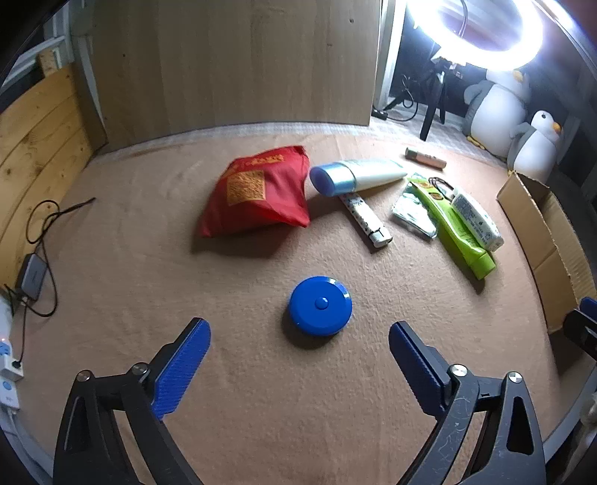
Is pixel x=462, y=346 nearer than 0.074 m to the camera or not? (Y/N) Answer: N
need distance pixel x=350, y=217 to pixel x=117, y=356 Answer: 0.281 m
Depth estimate for pixel x=370, y=243, please. Answer: 0.226 m
Does the camera see pixel x=190, y=83 at a greater distance than pixel x=242, y=331? (Y/N) Answer: Y
Measure how far pixel x=190, y=83 and pixel x=462, y=346 are from each other. Answer: 0.539 m
